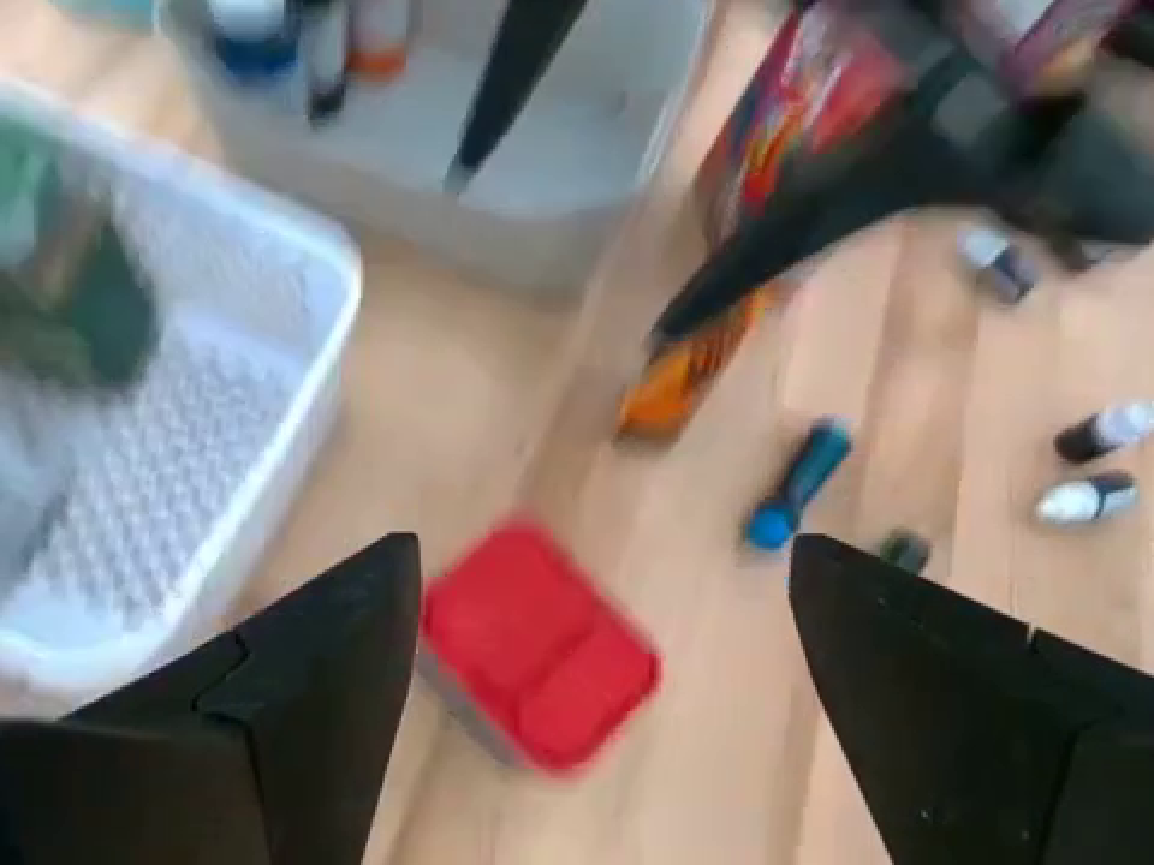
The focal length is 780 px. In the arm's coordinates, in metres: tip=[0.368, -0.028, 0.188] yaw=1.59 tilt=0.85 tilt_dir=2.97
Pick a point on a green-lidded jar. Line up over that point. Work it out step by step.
Green-lidded jar: pixel (30, 291)
Going straight down, the gripper lands at: (496, 701)
Error right in the image ≈ -0.139 m
Error up in the image ≈ 0.107 m
Image right, in the arm's axes = (cos(yaw), sin(yaw)) = (cos(1.59), sin(1.59)) = (-0.019, 1.000)
Image up, in the arm's axes = (-sin(yaw), cos(yaw)) = (-1.000, -0.019)
Move = error right * image right + error up * image up = -0.139 * (-0.019, 1.000) + 0.107 * (-1.000, -0.019) = (-0.104, -0.141) m
Goal = tip + move = (0.368, -0.028) + (-0.104, -0.141) = (0.264, -0.169) m
Length of the move = sqrt((-0.104)^2 + (-0.141)^2) = 0.175 m
Lined up before the move (within 0.02 m)? 0.175 >= 0.02, so no
